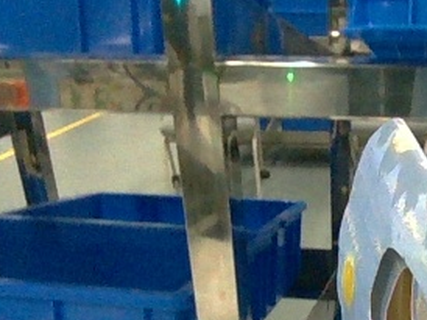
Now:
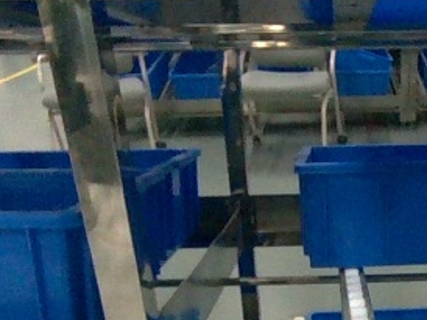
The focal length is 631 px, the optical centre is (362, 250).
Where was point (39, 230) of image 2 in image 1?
[154, 310]
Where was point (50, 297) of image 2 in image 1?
out of view
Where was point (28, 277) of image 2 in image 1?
out of view
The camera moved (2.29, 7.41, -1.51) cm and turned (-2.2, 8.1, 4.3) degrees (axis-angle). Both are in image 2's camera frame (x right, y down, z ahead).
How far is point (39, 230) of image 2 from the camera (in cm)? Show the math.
Match in image 1: (154, 310)
Lens distortion: small
Corrected for the turn = (154, 310) rotated by (2.2, -8.1, -4.3) degrees = (55, 308)
Disparity in y = 308 - 230 = 78 px
Pixels from centre = 308 - 250 = 58 px
Depth = (focal length * move down - pixels from centre * move ahead) / disparity = (631 * 7.41 - 58 * (-1.51)) / 78 = (4675.71 - (-87.58)) / 78 = 4763.29 / 78 = 61.1 cm
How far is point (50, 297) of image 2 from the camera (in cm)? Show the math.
Match in image 1: out of view, so can't triangulate
Depth: about 63.2 cm
